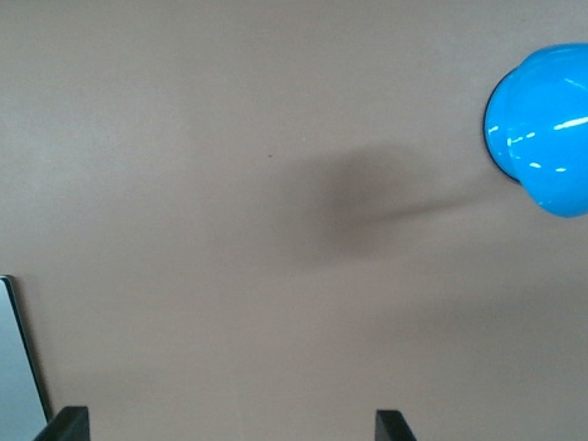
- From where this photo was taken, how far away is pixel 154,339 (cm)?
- 56.9 centimetres
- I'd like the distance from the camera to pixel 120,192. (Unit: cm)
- 55.2 centimetres
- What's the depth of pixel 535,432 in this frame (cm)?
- 59.6 centimetres
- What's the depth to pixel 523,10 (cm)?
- 55.0 centimetres
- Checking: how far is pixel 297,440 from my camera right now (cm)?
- 58.7 centimetres
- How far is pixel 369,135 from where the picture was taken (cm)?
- 55.7 centimetres
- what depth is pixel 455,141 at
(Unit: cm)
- 56.1 centimetres
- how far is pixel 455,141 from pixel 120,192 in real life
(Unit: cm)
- 38.4 centimetres
